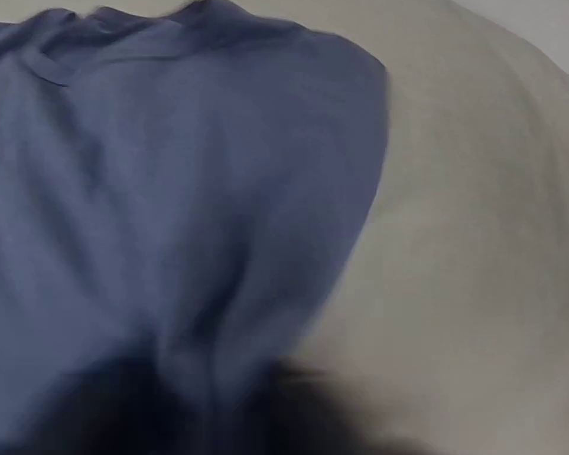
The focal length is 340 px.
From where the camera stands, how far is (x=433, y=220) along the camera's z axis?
0.540 ft

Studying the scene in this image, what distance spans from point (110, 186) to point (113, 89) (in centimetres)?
6.5

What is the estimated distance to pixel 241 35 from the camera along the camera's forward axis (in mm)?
194

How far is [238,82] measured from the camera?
169mm

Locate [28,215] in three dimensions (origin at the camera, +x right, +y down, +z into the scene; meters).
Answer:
(-0.106, -0.005, 0.112)

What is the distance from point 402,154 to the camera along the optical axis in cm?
18.7

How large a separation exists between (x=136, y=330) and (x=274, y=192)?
0.079 meters

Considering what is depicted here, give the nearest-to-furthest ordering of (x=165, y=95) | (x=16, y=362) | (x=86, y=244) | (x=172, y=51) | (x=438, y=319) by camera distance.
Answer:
1. (x=16, y=362)
2. (x=86, y=244)
3. (x=438, y=319)
4. (x=165, y=95)
5. (x=172, y=51)

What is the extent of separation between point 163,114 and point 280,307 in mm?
105

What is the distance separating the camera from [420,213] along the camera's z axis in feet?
0.541

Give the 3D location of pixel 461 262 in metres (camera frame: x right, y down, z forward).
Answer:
(0.088, 0.017, 0.154)

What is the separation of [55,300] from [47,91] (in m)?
0.128

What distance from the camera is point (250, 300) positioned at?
0.118 m

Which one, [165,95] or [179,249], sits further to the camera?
[165,95]

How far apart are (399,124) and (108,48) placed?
19.2cm

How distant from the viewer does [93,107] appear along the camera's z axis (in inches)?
5.74

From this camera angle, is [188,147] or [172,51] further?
[172,51]

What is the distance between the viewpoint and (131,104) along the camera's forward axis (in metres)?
0.149

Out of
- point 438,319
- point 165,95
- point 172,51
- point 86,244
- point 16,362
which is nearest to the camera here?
point 16,362

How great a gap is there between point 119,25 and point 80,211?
154 mm

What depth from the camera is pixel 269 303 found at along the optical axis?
119 mm

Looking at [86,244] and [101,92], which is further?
[101,92]

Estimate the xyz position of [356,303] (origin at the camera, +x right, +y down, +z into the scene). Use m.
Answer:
(0.029, 0.029, 0.130)
